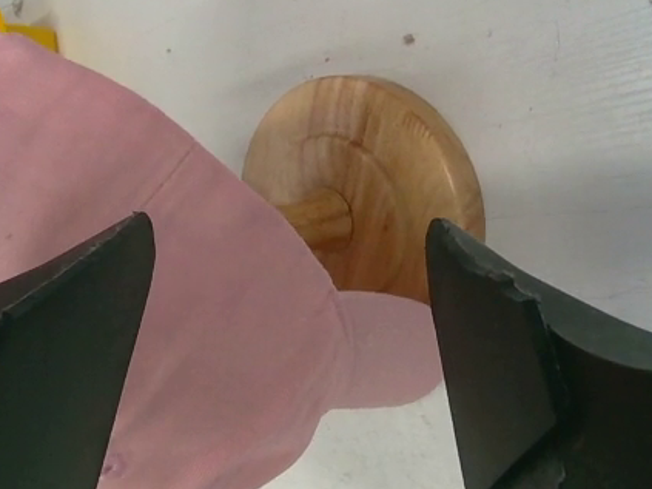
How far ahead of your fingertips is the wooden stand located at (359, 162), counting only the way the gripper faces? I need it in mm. 113 millimetres
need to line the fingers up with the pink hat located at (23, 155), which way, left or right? left
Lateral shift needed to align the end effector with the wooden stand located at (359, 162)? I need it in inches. 1.1 inches to the right
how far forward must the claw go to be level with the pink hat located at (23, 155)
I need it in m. 0.022 metres
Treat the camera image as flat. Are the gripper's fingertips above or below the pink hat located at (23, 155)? below
